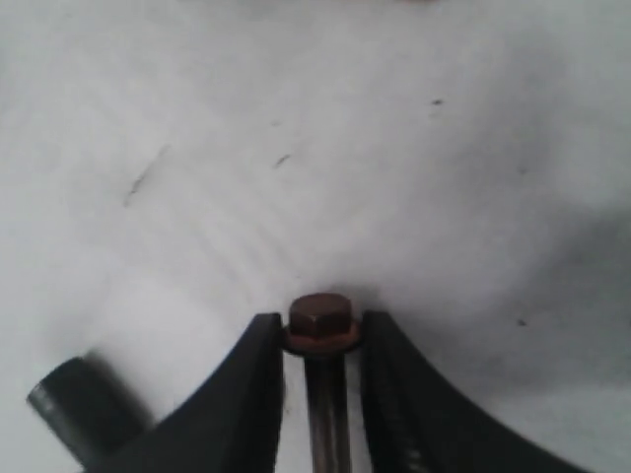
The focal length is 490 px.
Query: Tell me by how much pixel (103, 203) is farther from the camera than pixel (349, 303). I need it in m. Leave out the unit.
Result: 0.035
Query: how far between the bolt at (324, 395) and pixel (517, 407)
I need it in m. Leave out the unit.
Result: 0.049
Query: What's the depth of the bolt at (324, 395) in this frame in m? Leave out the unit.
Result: 0.110
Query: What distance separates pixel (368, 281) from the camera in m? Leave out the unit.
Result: 0.126
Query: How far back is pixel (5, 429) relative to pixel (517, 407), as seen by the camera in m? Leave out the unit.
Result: 0.054
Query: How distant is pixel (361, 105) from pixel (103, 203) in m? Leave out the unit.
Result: 0.083
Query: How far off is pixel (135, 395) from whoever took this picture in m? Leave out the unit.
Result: 0.155
